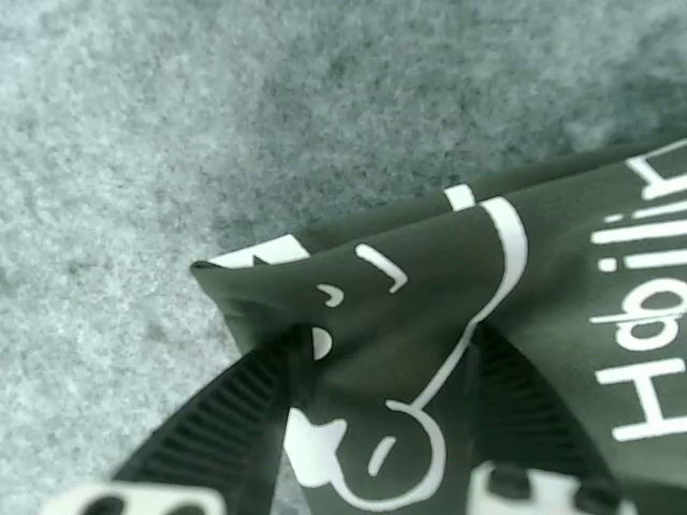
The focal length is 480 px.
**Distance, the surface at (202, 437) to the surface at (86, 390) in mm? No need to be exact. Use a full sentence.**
The surface at (86, 390) lies at a distance from the surface at (202, 437) of about 60 mm.

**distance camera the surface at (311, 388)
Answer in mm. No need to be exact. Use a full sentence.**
The camera sees the surface at (311, 388) at a depth of 120 mm.

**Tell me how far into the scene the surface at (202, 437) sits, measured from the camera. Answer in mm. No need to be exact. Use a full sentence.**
By my estimate, the surface at (202, 437) is 89 mm from the camera.

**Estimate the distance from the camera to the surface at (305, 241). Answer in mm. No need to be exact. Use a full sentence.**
Seen from the camera, the surface at (305, 241) lies at a depth of 110 mm.

